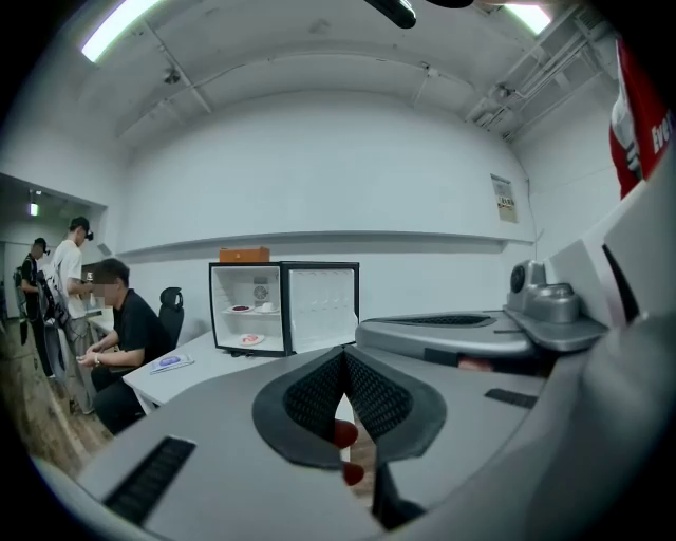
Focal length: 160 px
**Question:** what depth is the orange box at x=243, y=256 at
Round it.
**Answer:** 0.75 m

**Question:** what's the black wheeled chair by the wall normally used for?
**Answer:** sitting at a desk

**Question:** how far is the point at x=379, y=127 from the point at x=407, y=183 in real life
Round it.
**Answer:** 0.66 m

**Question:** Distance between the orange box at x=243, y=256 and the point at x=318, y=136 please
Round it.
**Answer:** 1.23 m

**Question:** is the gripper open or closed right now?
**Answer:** the gripper's jaws look open at the near end, with a gap between them.

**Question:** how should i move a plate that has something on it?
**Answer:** keep it level and lift gently

